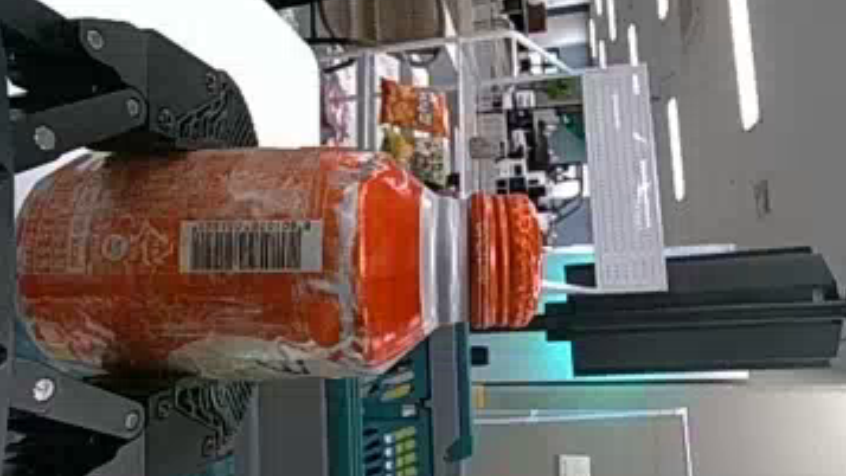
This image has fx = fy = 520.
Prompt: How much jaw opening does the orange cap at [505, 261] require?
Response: The true width of the orange cap at [505, 261] is 1.9 centimetres.

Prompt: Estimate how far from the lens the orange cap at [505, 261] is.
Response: The camera is separated from the orange cap at [505, 261] by 14.2 centimetres.

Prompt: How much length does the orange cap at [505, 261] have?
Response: The longest side of the orange cap at [505, 261] is approximately 3.7 centimetres.

